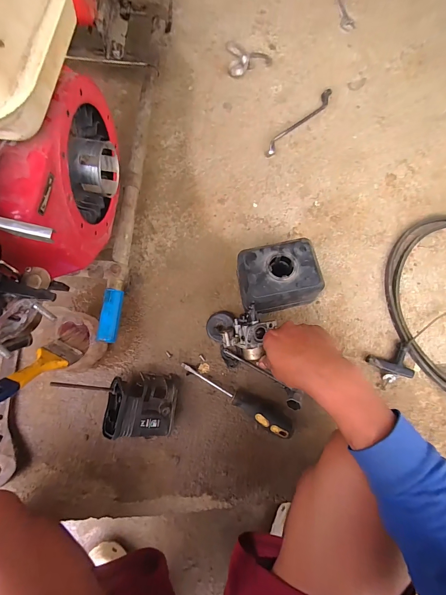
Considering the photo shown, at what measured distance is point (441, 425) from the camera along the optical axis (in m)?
0.499

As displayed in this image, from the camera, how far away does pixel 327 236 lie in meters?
0.554

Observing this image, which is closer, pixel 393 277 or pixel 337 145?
pixel 393 277

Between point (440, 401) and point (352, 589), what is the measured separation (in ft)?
1.097

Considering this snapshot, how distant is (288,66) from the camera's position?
2.122 ft

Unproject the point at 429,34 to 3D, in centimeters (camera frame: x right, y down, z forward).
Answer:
(50.2, -63.9, 70.1)

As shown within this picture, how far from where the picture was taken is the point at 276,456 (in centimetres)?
46.7

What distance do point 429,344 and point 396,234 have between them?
0.215 metres

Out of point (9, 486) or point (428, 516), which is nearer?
point (428, 516)

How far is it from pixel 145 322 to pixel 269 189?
1.154 feet

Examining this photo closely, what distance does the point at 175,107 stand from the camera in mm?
608

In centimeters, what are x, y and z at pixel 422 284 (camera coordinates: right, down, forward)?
(37.7, -2.5, 54.5)

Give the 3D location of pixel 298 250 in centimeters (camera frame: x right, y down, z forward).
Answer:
(12.1, -7.5, 45.8)

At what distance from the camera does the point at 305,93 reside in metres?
0.628

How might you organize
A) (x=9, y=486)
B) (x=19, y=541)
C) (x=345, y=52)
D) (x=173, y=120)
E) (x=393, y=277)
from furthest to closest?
1. (x=345, y=52)
2. (x=173, y=120)
3. (x=393, y=277)
4. (x=9, y=486)
5. (x=19, y=541)

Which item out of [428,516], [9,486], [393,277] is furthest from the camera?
[393,277]

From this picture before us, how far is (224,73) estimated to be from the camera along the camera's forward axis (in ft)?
2.087

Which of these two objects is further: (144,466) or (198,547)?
(198,547)

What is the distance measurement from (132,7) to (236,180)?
39.8 centimetres

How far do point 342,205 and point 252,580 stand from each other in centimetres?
64.1

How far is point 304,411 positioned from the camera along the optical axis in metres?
0.490

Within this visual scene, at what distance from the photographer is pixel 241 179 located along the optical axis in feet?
1.884

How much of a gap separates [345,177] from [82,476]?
0.713 metres
